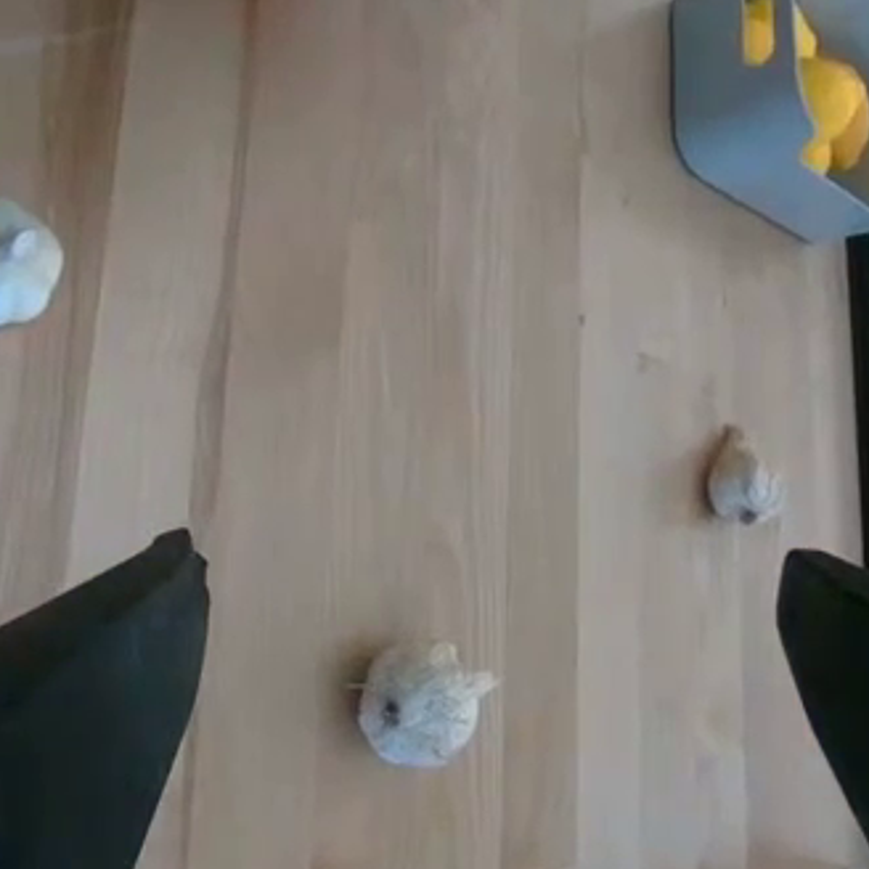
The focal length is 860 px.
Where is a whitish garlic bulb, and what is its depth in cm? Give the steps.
Location: (417, 714)
Edge pixels: (392, 763), (448, 643)
Size in the image = √((448 - 392)² + (763 - 643)²) = 132 px
Real size ≈ 4.5 cm
Distance from the camera = focal length · real size / size in the image = 860 · 4.5 / 132 = 29.3 cm
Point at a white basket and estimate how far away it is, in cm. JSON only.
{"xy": [743, 117], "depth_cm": 47.3}
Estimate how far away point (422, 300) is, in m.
0.366
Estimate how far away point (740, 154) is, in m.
0.491
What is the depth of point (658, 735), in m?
0.431
